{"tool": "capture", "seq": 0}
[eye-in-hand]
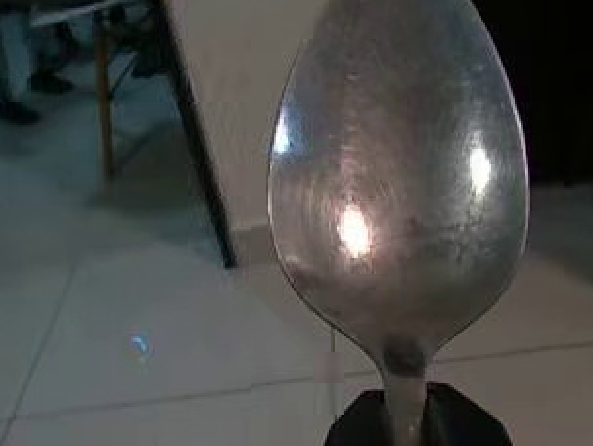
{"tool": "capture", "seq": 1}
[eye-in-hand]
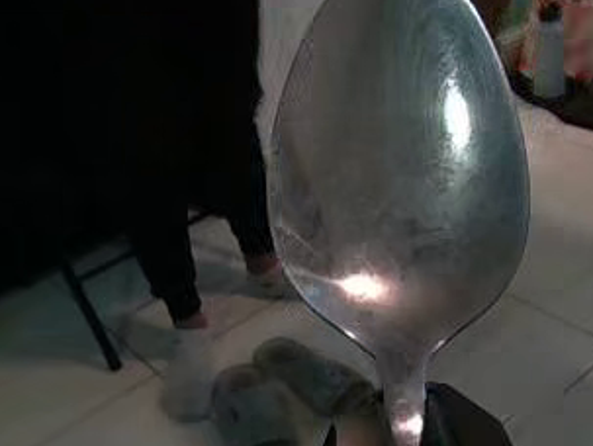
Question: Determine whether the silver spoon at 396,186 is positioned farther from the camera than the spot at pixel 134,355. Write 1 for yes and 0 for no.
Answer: 0

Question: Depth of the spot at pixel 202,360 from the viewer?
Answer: The spot at pixel 202,360 sits about 130.2 centimeters away.

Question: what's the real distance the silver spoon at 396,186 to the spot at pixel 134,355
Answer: approx 131.6 centimeters

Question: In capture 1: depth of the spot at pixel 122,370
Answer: It's roughly 134.5 centimeters from the lens.

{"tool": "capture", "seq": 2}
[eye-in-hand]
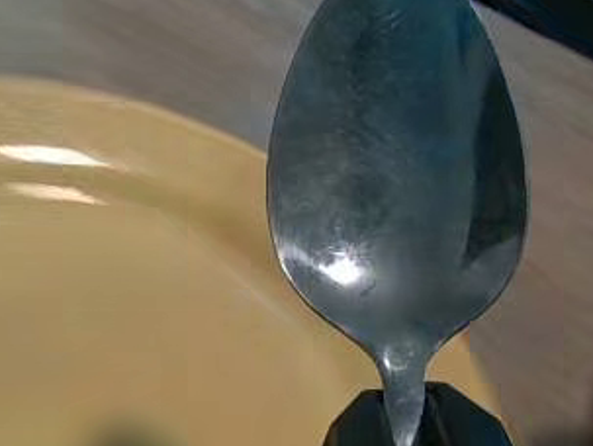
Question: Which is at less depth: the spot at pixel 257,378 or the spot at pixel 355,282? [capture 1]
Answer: The spot at pixel 355,282.

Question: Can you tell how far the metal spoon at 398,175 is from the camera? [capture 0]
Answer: About 11.3 centimeters.

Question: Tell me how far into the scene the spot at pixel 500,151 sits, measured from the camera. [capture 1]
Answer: Approximately 11.5 centimeters.

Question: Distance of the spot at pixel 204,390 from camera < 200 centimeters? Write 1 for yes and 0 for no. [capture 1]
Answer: 1

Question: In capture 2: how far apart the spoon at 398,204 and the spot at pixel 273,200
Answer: It comes to 1.9 centimeters.

